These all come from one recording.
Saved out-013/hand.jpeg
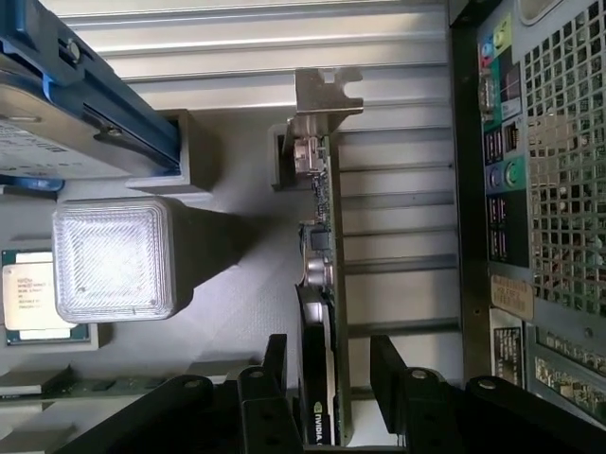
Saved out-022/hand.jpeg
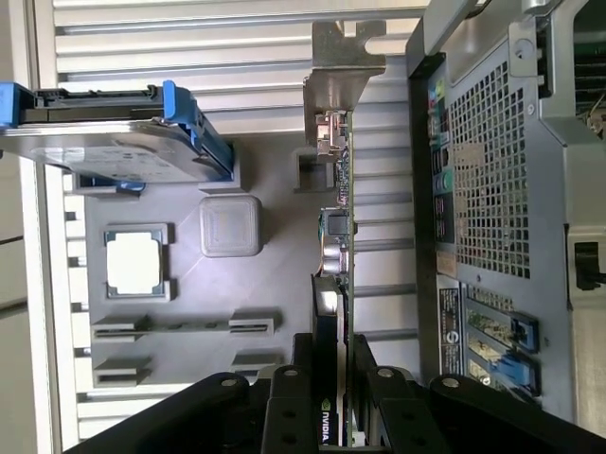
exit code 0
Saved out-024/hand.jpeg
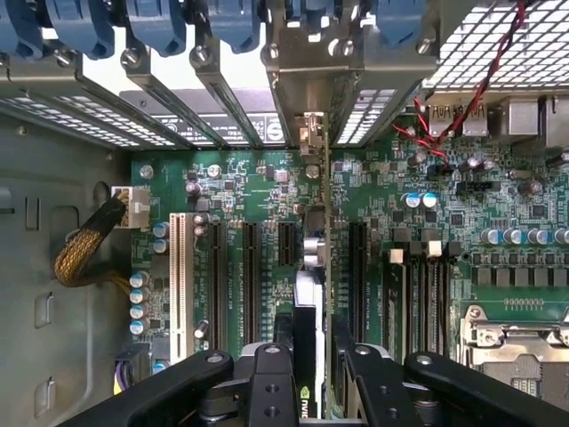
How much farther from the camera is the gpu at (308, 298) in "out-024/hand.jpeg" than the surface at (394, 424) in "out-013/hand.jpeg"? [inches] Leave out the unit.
1.3
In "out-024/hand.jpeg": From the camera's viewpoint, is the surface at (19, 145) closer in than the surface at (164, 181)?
Yep.
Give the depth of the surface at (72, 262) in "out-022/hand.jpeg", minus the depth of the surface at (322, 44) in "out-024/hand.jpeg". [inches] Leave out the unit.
8.8
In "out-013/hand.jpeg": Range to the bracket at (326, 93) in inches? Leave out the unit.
4.0
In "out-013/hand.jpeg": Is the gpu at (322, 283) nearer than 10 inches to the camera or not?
Yep.
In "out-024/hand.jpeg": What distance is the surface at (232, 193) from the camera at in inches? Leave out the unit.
8.1
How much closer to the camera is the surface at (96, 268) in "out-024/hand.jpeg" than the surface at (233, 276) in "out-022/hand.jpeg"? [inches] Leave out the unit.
5.4
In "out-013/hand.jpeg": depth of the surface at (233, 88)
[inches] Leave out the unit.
8.9
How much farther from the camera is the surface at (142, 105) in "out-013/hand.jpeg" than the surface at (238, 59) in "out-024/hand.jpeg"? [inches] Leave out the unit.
1.8
